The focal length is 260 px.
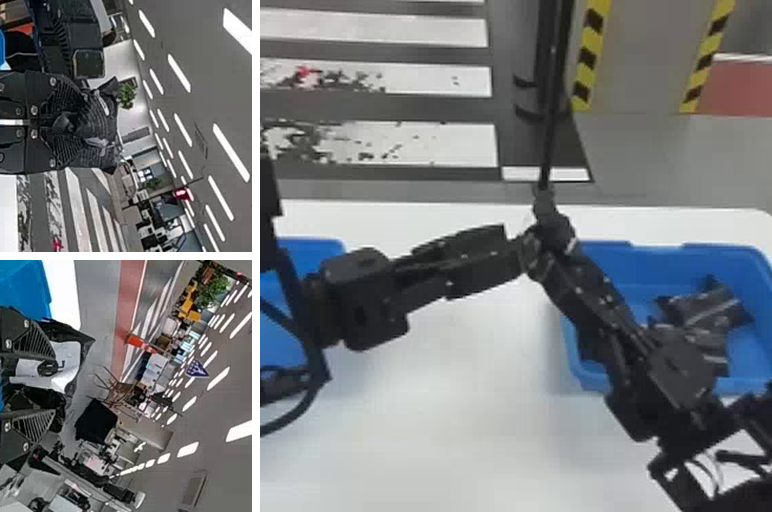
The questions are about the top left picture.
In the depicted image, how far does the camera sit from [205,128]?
5.533 metres

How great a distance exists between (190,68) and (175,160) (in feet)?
13.142

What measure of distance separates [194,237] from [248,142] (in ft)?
20.287

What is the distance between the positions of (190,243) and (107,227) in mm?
4918

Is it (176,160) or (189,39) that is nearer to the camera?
(189,39)

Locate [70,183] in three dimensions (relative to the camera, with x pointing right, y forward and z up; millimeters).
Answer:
(-791, 3917, -844)

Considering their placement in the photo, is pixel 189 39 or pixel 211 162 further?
pixel 211 162

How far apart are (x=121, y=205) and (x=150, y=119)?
290.8cm

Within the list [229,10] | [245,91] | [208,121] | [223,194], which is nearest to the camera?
[229,10]

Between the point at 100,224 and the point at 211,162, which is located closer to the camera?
the point at 100,224

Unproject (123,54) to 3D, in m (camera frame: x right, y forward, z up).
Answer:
(-0.055, 8.119, 2.231)

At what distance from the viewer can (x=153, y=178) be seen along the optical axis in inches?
331.45

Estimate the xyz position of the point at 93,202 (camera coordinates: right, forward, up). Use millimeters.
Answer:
(-564, 4864, -1407)

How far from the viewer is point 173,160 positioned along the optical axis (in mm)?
8328

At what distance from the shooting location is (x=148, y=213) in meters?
8.652

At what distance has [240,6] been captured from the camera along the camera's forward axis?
111.13 inches

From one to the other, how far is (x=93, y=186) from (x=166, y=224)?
4357mm

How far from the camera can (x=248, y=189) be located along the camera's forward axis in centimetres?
440.6

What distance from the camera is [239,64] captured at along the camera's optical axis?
10.732 ft

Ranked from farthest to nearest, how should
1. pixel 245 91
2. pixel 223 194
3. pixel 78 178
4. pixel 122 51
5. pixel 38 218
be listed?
pixel 122 51 > pixel 223 194 > pixel 78 178 > pixel 245 91 > pixel 38 218

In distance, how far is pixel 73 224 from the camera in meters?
3.363

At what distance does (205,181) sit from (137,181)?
7.977ft

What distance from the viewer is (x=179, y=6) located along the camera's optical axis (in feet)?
15.016
